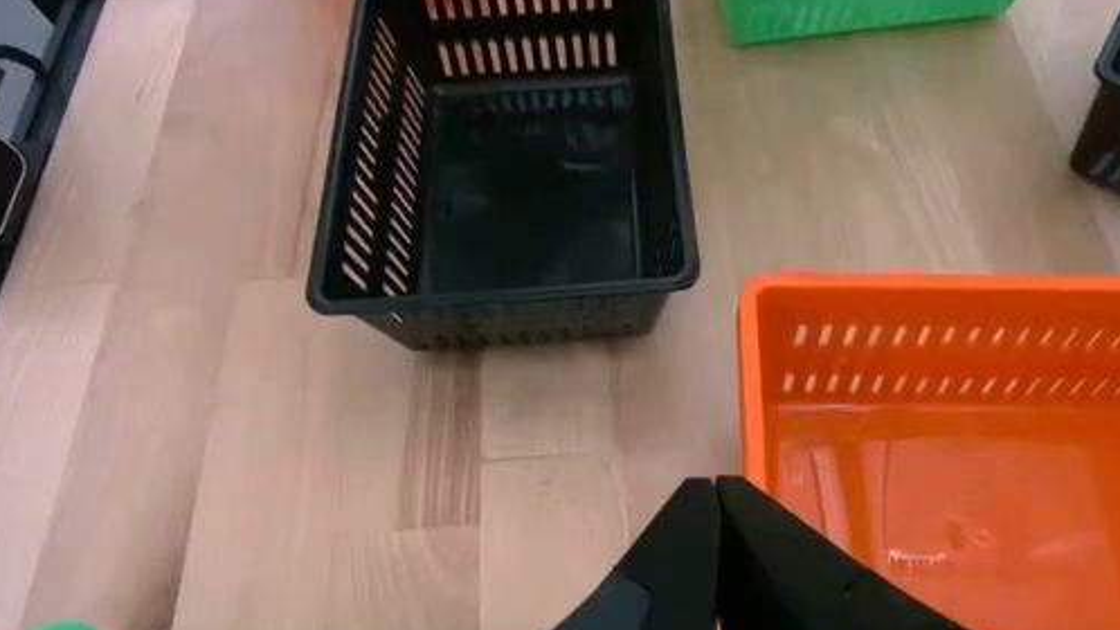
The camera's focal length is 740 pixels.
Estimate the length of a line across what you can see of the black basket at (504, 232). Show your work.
Real size ≈ 10.7 cm
Opposite edges: (331, 159), (684, 159)
Apparent size = 684 − 331 = 353 px
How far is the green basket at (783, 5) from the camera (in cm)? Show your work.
Real size ≈ 12.4 cm
Opposite edges: (725, 7), (1006, 7)
Apparent size = 1006 − 725 = 281 px
Distance from the camera = focal length × real size / apparent size = 740 × 12.4 / 281 = 32.7 cm
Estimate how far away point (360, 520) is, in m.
0.23
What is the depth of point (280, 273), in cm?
27.1
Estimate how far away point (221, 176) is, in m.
0.29
